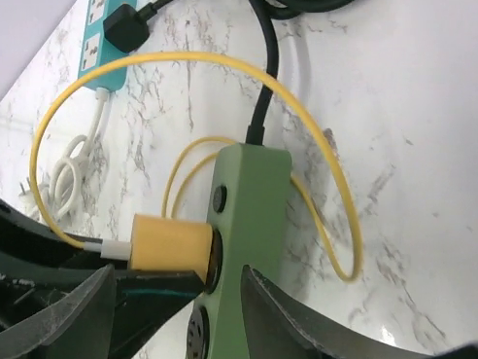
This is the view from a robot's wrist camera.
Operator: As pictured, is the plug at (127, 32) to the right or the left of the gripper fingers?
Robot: left
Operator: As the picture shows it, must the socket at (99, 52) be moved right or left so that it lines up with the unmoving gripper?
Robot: right
